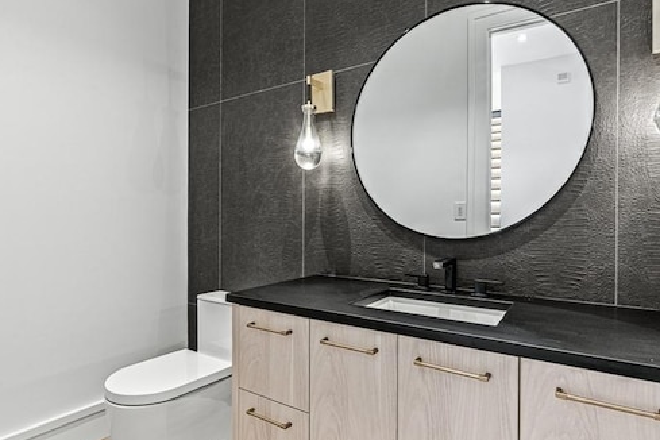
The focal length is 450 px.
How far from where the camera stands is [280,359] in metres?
1.43

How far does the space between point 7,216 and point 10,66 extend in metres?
0.63

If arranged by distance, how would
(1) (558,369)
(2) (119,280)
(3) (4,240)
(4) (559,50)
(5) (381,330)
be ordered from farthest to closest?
1. (2) (119,280)
2. (3) (4,240)
3. (4) (559,50)
4. (5) (381,330)
5. (1) (558,369)

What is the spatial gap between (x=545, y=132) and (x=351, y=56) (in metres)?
0.86

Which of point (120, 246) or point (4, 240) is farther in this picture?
point (120, 246)

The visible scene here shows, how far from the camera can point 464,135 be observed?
5.39 ft

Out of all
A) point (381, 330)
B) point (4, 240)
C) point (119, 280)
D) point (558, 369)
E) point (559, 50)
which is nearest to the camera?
point (558, 369)

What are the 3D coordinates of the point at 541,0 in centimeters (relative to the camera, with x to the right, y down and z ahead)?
(70, -73, 150)

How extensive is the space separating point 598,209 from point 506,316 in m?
0.48

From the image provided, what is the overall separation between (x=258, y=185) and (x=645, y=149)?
1.58 m

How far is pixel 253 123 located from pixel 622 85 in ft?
5.15

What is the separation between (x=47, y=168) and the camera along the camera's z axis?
6.45ft

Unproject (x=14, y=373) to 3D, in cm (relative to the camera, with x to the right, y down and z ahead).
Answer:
(-136, 66, 187)

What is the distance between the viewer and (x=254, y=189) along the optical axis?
2.27 m

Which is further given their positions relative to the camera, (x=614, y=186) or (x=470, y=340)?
(x=614, y=186)

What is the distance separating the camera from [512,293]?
1556 mm

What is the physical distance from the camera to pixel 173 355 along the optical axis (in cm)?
218

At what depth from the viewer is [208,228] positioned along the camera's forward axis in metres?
2.51

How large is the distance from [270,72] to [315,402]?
5.12 ft

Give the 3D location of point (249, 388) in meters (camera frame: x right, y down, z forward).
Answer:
(-0.28, 0.58, 1.53)

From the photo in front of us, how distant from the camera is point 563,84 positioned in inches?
57.1

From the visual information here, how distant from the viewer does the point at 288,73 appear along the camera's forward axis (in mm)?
2134

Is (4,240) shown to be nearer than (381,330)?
No
